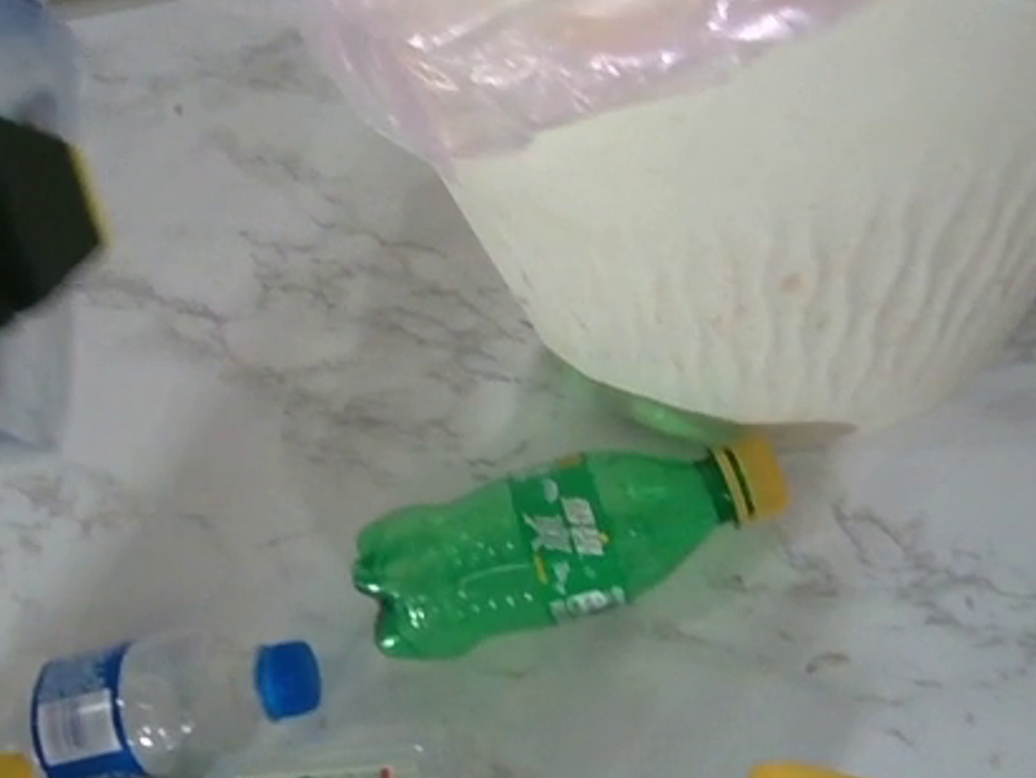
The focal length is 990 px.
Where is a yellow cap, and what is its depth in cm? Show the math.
Location: (758, 480)
Edge pixels: (739, 442), (767, 515)
Size in the image = sqrt((767 - 739)**2 + (515 - 442)**2) = 78 px
Physical size ~ 2.9 cm
Depth = focal length * physical size / size in the image = 990 * 2.9 / 78 = 36.8 cm
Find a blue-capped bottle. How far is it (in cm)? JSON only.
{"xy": [154, 701], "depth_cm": 39.3}
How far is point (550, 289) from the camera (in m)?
0.326
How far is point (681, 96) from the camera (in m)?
0.191
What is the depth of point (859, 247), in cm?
24.5
